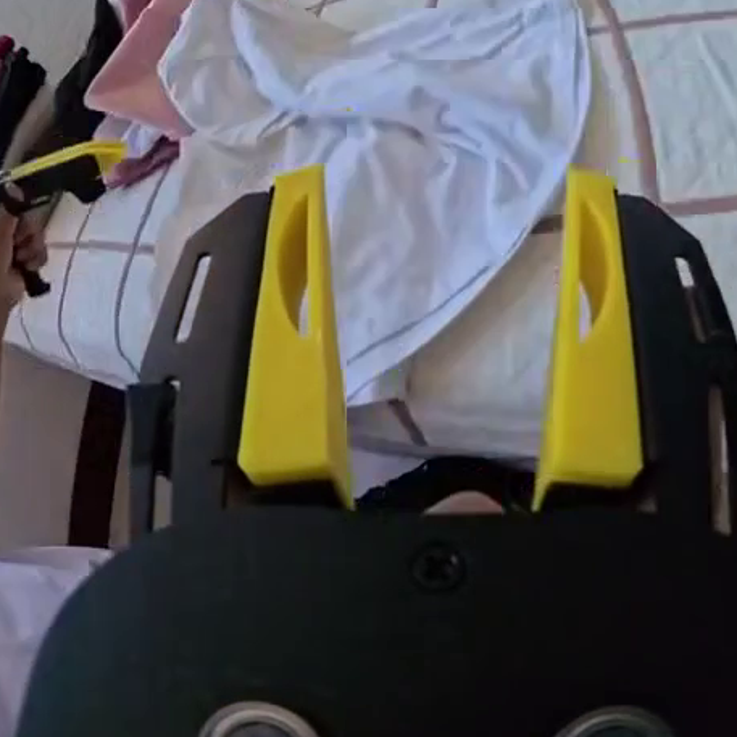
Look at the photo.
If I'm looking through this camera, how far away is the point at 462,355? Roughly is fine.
Approximately 0.27 metres.
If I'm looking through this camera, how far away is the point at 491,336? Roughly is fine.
Approximately 0.26 metres.
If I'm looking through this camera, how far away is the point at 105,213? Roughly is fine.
Approximately 0.54 metres.
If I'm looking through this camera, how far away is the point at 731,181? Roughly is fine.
Approximately 0.19 metres.
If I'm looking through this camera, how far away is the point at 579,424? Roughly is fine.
Approximately 0.07 metres.
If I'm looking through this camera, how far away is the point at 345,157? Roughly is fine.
Approximately 0.33 metres.
